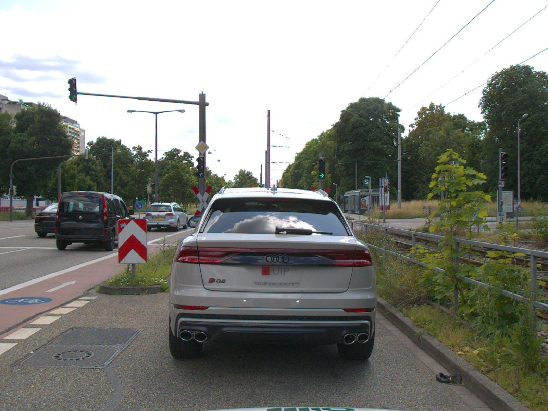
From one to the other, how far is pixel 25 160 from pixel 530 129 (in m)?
57.5

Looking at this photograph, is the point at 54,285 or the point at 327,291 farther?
the point at 54,285

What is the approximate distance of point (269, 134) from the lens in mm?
57525

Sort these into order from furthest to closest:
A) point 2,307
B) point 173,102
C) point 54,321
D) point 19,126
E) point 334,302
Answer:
point 19,126 > point 173,102 > point 2,307 > point 54,321 > point 334,302

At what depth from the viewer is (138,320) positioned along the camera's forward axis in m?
7.13

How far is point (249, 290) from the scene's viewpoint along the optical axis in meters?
4.64

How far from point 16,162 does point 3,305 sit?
54.8 meters

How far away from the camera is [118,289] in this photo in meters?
9.47

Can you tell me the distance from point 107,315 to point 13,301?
2094 millimetres

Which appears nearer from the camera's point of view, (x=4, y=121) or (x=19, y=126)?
(x=4, y=121)

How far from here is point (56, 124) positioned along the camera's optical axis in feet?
199

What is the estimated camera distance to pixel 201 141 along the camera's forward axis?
72.9 ft

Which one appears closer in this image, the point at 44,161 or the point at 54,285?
the point at 54,285

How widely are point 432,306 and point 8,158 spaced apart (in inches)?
2305

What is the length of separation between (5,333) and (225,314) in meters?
3.25

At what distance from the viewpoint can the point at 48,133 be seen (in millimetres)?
59577

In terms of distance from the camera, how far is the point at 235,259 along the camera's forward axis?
473cm

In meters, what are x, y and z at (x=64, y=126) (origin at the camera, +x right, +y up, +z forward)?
(-22.82, 8.18, 60.52)

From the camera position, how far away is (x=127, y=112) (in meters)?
54.9

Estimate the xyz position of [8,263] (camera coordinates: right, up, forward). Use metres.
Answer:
(-6.60, -1.38, 13.82)

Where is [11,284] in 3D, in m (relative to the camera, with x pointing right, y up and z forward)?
(-4.85, -1.40, 10.31)

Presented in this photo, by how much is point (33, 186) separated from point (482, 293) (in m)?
60.0

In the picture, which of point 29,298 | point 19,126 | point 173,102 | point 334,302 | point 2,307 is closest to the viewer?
point 334,302
